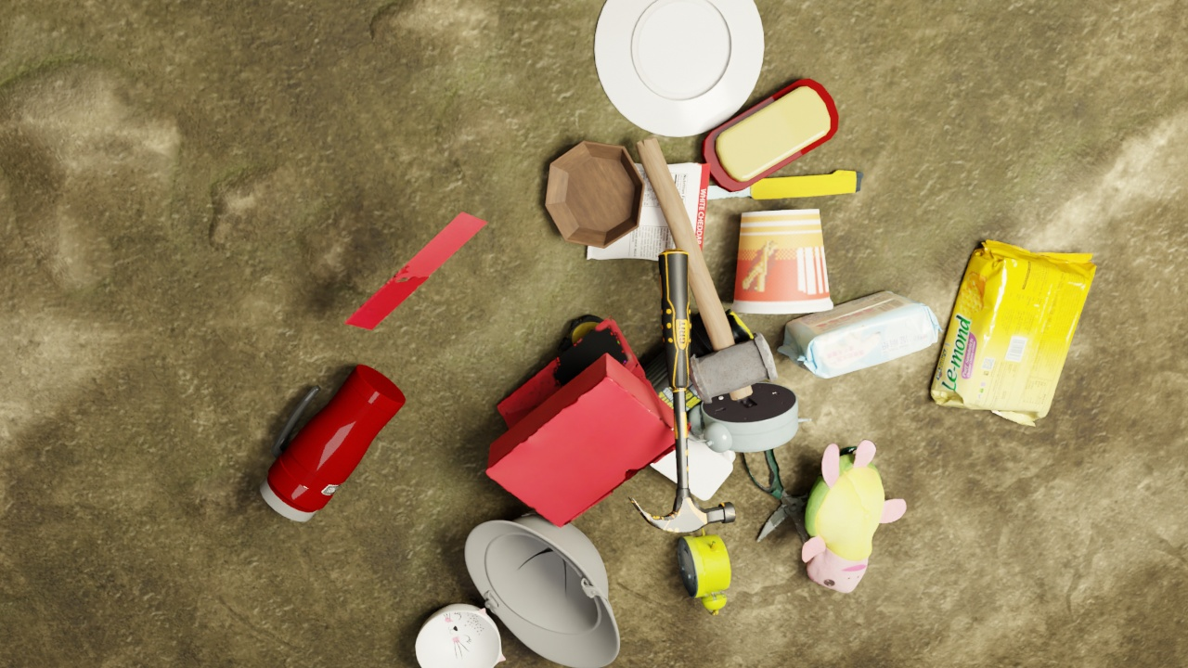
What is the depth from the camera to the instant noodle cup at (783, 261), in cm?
106.1
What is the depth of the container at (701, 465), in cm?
114.6
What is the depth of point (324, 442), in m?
1.033
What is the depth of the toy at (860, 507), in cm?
115.8
